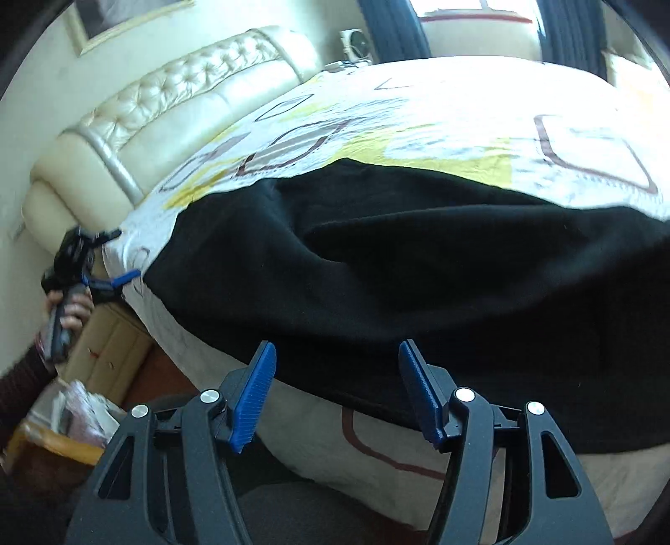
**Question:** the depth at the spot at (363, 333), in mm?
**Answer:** Maybe 145 millimetres.

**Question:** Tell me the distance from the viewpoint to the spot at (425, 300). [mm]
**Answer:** About 142 millimetres.

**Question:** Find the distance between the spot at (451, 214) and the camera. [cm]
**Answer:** Close to 14.4 centimetres.

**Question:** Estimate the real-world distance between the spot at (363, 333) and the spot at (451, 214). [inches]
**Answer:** Straight line: 3.5 inches.

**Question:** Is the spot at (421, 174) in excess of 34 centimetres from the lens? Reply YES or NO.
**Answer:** NO

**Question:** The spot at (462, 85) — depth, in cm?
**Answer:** Maybe 45.9 centimetres.

